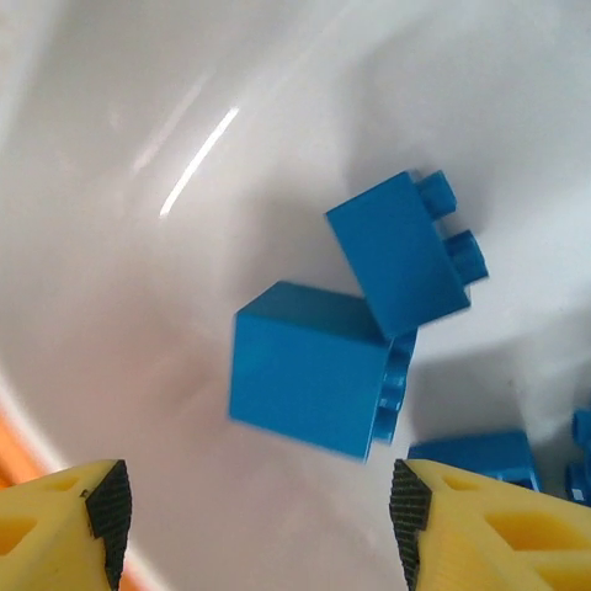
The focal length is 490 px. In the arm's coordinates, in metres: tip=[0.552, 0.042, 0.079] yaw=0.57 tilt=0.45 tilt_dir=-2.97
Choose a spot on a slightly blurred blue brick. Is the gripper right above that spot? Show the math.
Slightly blurred blue brick: at (314, 371)
Where the gripper would land: (313, 409)
Offset right in the image ≈ 0.000 m
Offset up in the image ≈ 0.011 m
Image right, in the arm's axes = (cos(yaw), sin(yaw)) = (cos(0.57), sin(0.57)) = (0.842, 0.540)
Image up, in the arm's axes = (-sin(yaw), cos(yaw)) = (-0.540, 0.842)
Move = offset right × image right + offset up × image up = 0.000 × (0.842, 0.540) + 0.011 × (-0.540, 0.842) = (-0.006, 0.009) m
Target = tip + move = (0.552, 0.042) + (-0.006, 0.009) = (0.546, 0.051) m
Distance to move = √((-0.006)² + 0.009²) = 0.011 m
Lined up (within 0.02 m)? 0.011 < 0.02, so yes
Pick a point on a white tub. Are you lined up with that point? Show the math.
White tub: at (38, 209)
Where the gripper would land: (313, 409)
Offset right in the image ≈ -0.061 m
Offset up in the image ≈ 0.049 m
Image right, in the arm's axes = (cos(yaw), sin(yaw)) = (cos(0.57), sin(0.57)) = (0.842, 0.540)
Image up, in the arm's axes = (-sin(yaw), cos(yaw)) = (-0.540, 0.842)
Move = offset right × image right + offset up × image up = -0.061 × (0.842, 0.540) + 0.049 × (-0.540, 0.842) = (-0.078, 0.008) m
Target = tip + move = (0.552, 0.042) + (-0.078, 0.008) = (0.474, 0.050) m
Distance to move = √((-0.078)² + 0.008²) = 0.078 m
Lined up (within 0.02 m)? 0.078 ≥ 0.02, so no
